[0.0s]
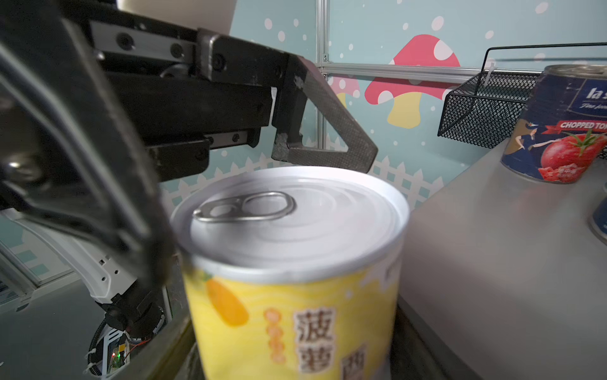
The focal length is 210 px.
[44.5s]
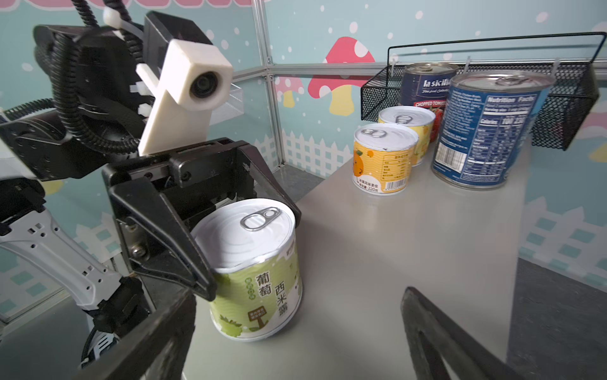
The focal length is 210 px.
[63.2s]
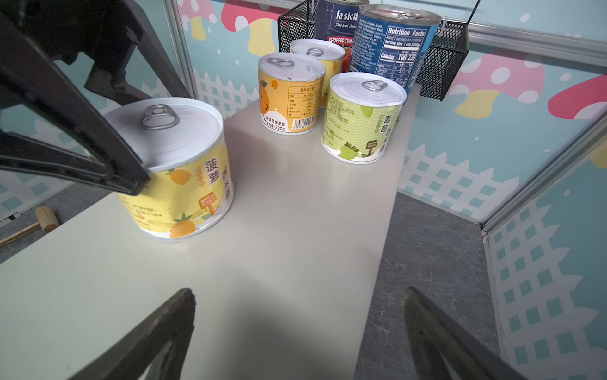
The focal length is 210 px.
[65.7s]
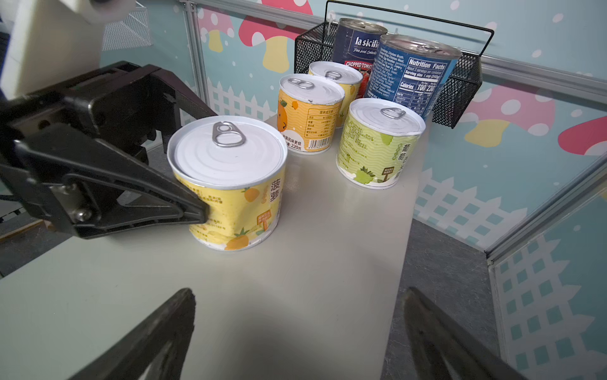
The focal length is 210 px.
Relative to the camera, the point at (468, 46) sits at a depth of 18 inches.
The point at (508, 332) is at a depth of 20 inches.
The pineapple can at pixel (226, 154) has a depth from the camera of 5 inches.
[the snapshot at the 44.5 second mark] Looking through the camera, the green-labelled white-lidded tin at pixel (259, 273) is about 5 inches away.
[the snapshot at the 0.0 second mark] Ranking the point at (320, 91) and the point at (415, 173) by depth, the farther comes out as the point at (415, 173).
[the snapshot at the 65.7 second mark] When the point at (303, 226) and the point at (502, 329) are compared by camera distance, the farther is the point at (502, 329).
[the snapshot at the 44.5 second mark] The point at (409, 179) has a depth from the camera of 11 inches.
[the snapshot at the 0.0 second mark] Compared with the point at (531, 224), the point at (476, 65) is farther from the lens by 12 inches.
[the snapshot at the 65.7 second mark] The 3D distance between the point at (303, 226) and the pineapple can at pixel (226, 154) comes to 3 inches.
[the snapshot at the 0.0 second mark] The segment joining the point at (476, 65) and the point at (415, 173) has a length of 12 inches.
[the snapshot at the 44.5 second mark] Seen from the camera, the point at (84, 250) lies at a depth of 15 inches.
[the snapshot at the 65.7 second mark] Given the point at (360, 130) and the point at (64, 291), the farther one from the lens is the point at (360, 130).
